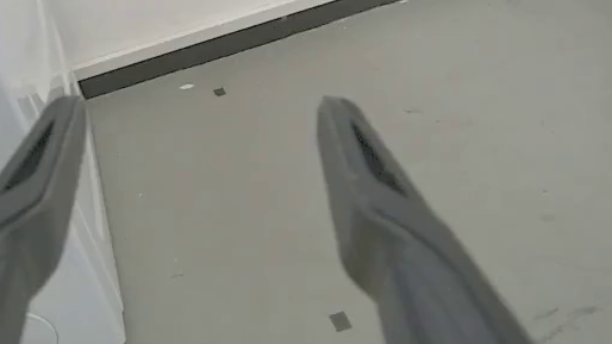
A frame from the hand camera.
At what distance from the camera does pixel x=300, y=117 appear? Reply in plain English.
It's roughly 88.8 cm from the lens.

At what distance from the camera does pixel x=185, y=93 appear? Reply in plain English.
It's roughly 96.3 cm from the lens.

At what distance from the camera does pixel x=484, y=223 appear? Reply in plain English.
It's roughly 72.5 cm from the lens.

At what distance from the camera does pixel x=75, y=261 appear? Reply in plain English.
It's roughly 50.2 cm from the lens.

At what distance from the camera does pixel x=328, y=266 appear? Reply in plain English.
It's roughly 69.7 cm from the lens.

